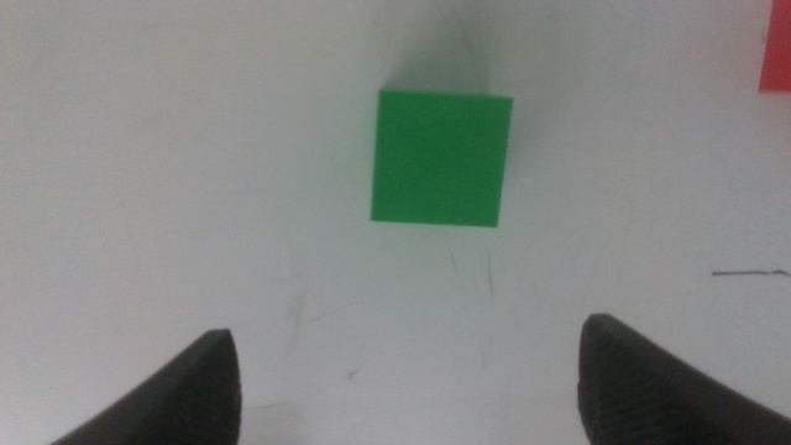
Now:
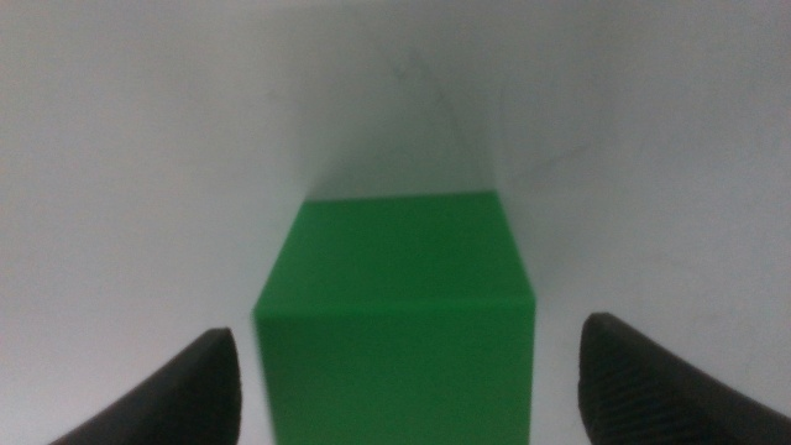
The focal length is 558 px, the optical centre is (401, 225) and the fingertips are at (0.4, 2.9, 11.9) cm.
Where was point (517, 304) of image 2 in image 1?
[500, 97]
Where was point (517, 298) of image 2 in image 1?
[500, 94]
